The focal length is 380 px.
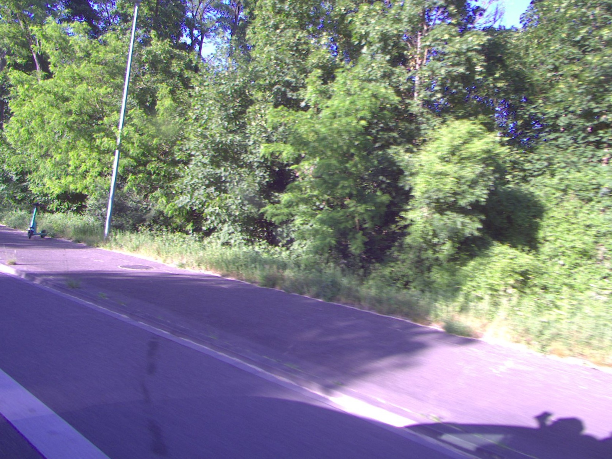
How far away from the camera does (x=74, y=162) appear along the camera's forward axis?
16.0 meters

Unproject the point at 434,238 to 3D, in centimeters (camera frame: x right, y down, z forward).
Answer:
(280, 18, 805)

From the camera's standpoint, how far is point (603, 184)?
8969 mm

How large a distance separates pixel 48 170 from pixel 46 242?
495 centimetres

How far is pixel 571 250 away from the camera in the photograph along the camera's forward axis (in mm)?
8681

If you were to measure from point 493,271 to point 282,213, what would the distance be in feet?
17.3

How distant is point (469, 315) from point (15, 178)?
21.6m

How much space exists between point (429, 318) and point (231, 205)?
282 inches

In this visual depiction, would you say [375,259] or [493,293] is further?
[375,259]

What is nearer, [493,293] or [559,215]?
[493,293]

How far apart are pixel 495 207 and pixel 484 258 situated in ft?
7.96

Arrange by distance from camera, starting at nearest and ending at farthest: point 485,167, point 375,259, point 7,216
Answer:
point 485,167 < point 375,259 < point 7,216

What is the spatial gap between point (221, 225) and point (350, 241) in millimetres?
6434

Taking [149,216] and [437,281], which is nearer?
[437,281]

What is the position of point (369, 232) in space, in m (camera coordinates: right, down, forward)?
(1.67, 0.08, 9.78)

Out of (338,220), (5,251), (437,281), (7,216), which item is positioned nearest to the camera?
(437,281)

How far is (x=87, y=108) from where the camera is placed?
53.0ft

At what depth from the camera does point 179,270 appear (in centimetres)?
1013

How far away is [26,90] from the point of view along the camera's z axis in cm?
1531

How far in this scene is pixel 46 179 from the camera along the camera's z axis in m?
17.1

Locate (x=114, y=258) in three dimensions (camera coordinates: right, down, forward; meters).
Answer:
(-5.56, 0.81, 11.35)

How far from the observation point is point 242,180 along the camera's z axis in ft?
39.7

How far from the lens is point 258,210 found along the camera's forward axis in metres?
12.8
